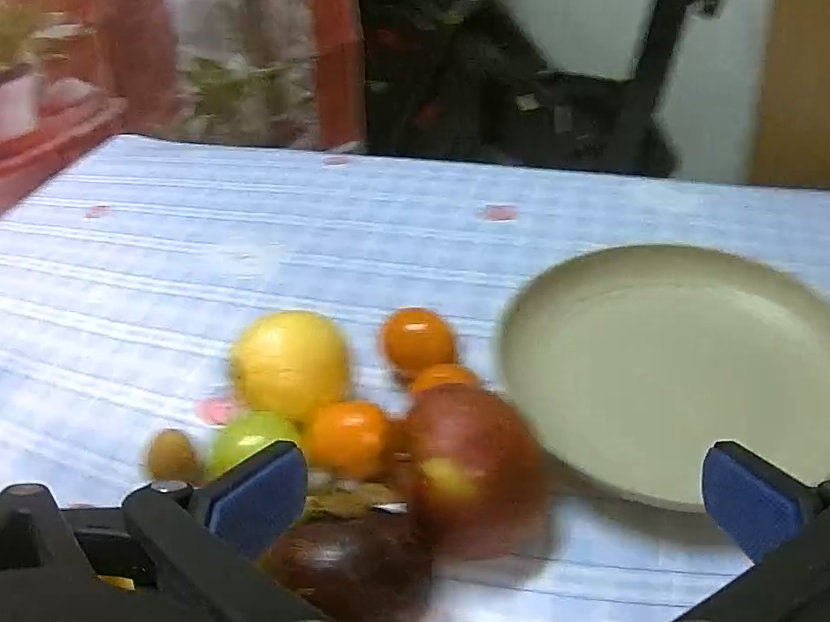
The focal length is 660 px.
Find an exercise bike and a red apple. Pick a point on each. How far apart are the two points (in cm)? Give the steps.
Exercise bike: at (459, 84), depth ≈ 128.2 cm
Red apple: at (478, 482), depth ≈ 22.8 cm
Difference in the image plane ≈ 48.1 cm
Depth difference = 128.2 − 22.8 = 105.4 cm
Distance = √(difference in the image plane² + depth difference²) = √(48.1² + 105.4²) = 115.9 cm
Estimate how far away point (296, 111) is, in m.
1.23
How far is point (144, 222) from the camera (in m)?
0.49
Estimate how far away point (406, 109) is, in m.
1.37
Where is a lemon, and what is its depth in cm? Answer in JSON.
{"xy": [286, 359], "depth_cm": 27.8}
